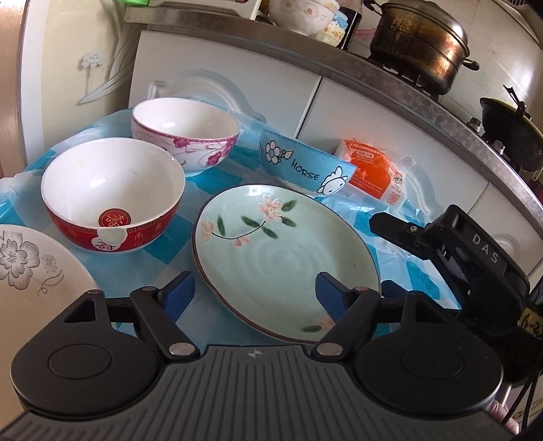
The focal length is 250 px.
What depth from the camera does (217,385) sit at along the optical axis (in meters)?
0.047

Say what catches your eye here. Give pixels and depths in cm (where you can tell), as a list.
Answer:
- white cabinet doors (221, 78): 41.8 cm
- black wok (509, 136)
- red bowl (112, 197): 19.7 cm
- metal pot (421, 44): 37.7 cm
- pale green plate (285, 258): 22.4 cm
- blue-checked cloth (163, 237)

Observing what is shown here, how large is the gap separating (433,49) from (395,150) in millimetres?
300

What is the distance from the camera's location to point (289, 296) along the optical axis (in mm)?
194

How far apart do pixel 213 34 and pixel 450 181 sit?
0.528 metres

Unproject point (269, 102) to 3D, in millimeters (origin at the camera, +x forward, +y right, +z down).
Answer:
(420, 21, -198)

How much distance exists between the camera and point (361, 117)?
1.260 ft

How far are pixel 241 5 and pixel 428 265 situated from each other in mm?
519

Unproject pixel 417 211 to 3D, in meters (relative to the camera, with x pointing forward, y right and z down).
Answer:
(0.426, 0.314, -0.005)

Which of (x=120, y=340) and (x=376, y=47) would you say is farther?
(x=376, y=47)

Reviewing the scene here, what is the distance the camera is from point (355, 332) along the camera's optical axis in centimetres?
6.6

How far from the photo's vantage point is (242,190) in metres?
0.244

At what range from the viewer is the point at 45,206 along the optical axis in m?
0.118

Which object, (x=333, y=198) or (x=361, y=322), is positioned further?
(x=333, y=198)

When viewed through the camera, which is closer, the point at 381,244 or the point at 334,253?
the point at 334,253

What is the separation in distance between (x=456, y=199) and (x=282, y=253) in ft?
1.392

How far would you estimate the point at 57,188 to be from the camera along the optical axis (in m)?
0.142

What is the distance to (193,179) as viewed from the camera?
0.279 metres
